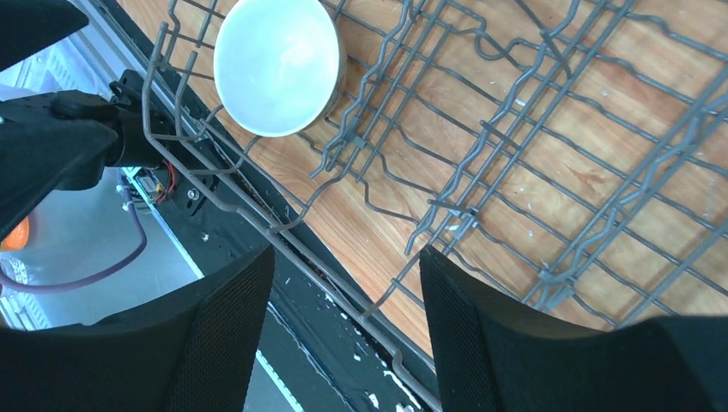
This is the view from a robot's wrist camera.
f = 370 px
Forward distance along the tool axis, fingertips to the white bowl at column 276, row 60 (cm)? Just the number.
23.6
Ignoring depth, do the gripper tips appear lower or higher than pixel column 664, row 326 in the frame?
higher
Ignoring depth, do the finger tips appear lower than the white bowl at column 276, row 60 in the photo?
yes
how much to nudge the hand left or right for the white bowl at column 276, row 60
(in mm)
left 72
